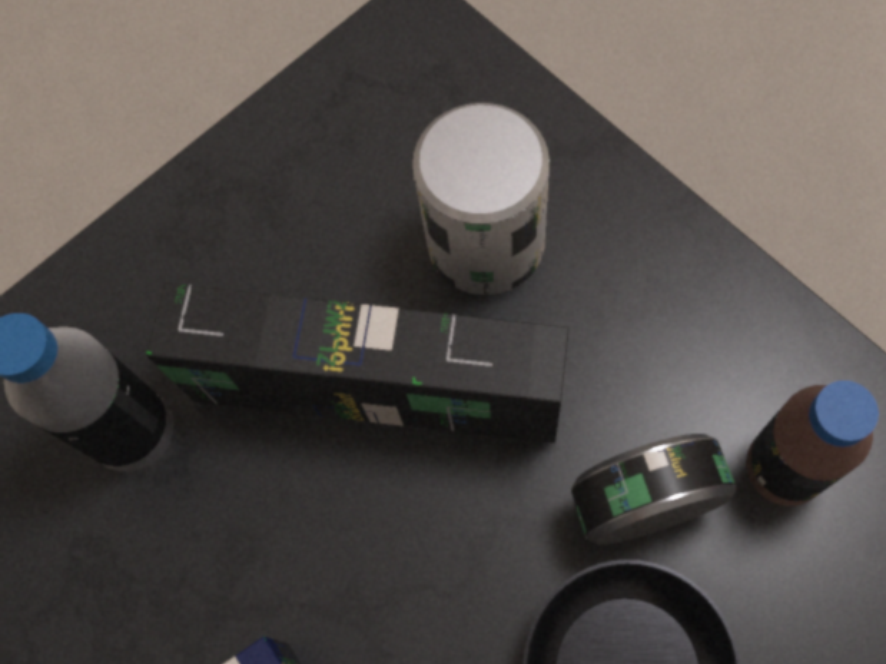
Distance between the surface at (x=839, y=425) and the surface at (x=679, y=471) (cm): 8
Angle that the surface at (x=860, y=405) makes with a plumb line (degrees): 90
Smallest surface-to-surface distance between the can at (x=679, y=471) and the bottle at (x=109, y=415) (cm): 24
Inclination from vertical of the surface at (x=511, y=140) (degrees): 90
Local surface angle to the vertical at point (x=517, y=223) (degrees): 0
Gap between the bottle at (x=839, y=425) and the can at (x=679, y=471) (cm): 2
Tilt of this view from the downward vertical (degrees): 20
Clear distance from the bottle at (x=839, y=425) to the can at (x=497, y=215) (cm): 17
